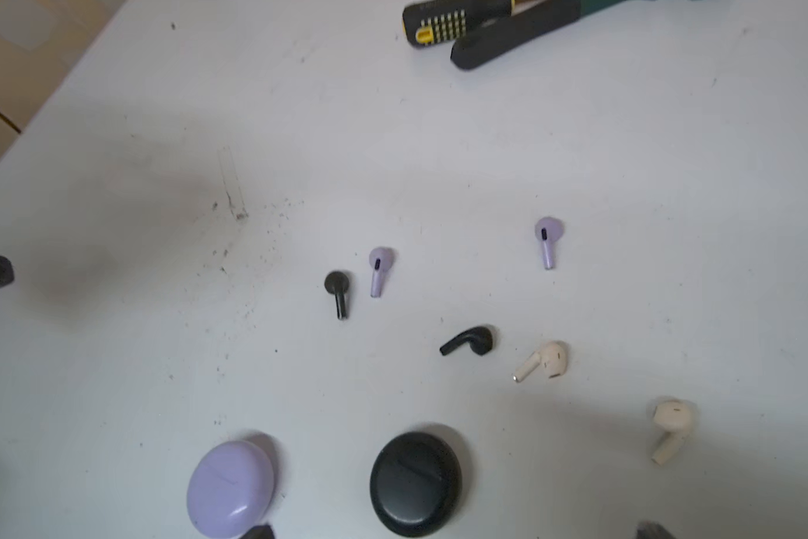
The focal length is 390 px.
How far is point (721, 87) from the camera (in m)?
0.27
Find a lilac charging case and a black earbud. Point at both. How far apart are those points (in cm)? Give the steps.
Lilac charging case: at (232, 475), depth ≈ 22.0 cm
Black earbud: at (477, 337), depth ≈ 23.1 cm
Difference across the image ≈ 15.6 cm
Depth difference = 23.1 - 22.0 = 1.1 cm
Total distance = √(difference across the image² + depth difference²) = √(15.6² + 1.1²) = 15.6 cm
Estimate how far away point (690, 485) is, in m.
0.19
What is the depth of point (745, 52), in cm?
27.7
